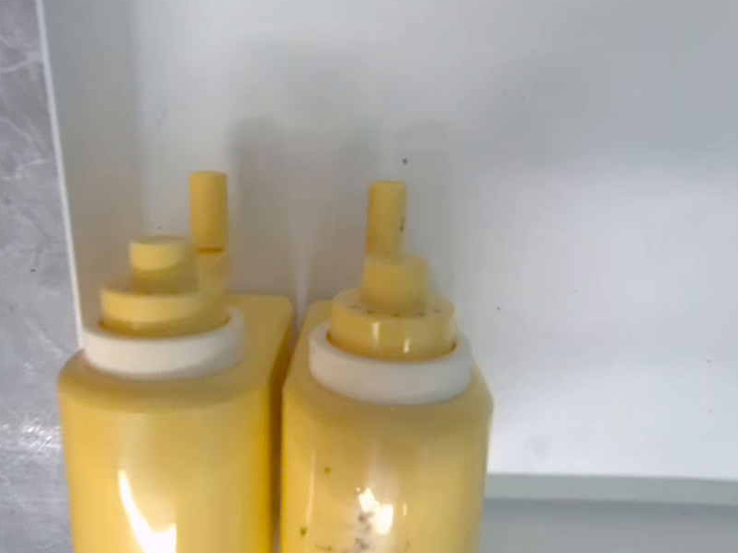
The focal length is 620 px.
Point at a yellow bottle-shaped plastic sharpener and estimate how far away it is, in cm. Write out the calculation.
Location: (386, 389)
Edges: (283, 421), (488, 440)
Apparent size = √((488 - 283)² + (440 - 421)²) = 206 px
True size ≈ 4.2 cm
Depth = focal length × true size / apparent size = 620 × 4.2 / 206 = 12.6 cm
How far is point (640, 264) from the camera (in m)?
0.19
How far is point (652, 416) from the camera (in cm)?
20.6
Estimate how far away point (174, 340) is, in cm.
12.4
